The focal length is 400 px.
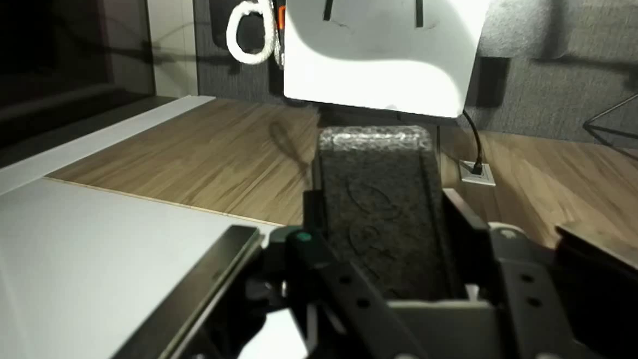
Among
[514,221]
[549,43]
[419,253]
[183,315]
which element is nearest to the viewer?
[183,315]

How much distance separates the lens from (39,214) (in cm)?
79.9

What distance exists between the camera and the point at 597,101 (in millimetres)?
1392

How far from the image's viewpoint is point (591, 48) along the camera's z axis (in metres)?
1.34

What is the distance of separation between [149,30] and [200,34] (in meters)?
0.23

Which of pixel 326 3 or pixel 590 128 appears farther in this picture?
pixel 590 128

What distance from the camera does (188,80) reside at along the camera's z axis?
1.66 m

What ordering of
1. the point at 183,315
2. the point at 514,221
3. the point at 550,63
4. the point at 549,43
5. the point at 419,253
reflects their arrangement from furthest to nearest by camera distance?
the point at 550,63
the point at 514,221
the point at 549,43
the point at 419,253
the point at 183,315

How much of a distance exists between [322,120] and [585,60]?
910 millimetres

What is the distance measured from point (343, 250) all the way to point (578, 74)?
5.108 feet

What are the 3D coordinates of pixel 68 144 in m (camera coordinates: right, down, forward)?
(-0.724, -0.101, 1.146)

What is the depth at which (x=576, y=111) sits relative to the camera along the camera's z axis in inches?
55.87

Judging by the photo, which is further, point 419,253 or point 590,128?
point 590,128

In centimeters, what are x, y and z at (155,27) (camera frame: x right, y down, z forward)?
(-66.2, -61.7, 161.1)

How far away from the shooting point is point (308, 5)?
638mm

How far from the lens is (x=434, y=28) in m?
0.60

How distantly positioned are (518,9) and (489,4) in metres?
0.04

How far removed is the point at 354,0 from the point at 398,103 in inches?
6.85

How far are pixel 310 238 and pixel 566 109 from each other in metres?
1.59

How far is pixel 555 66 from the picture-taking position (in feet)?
4.54

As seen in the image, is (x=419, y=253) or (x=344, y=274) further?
(x=419, y=253)

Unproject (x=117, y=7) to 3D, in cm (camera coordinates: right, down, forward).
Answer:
(-80.0, -68.0, 157.0)

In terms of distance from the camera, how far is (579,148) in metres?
1.35
